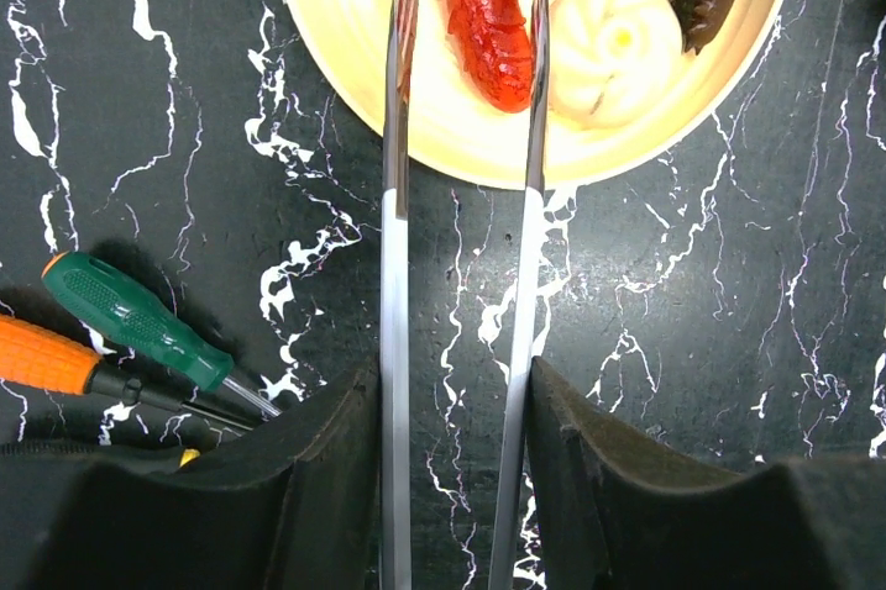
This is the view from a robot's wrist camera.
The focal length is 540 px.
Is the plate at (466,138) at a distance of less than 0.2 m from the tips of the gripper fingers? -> yes
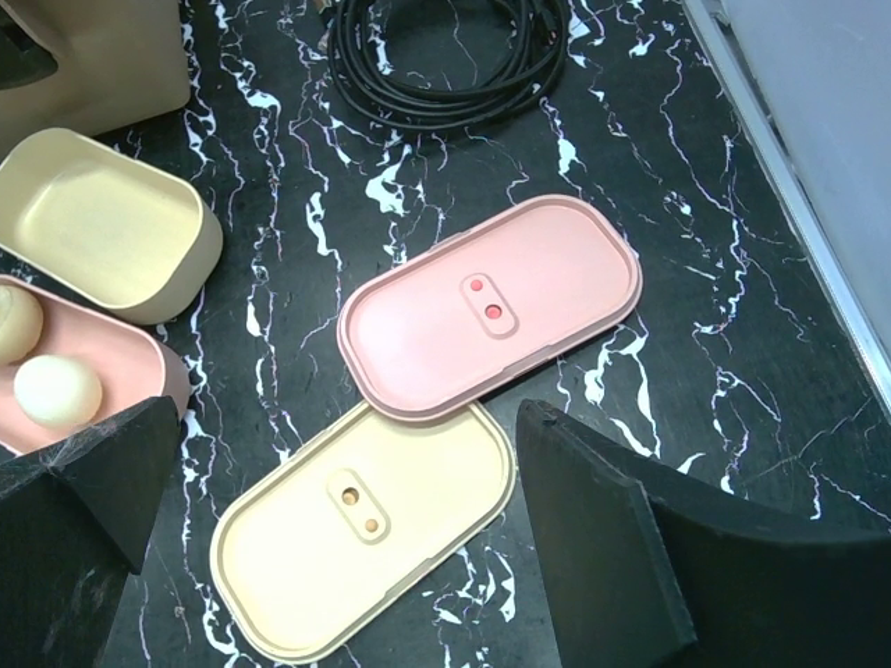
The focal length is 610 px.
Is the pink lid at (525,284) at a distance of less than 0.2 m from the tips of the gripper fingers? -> no
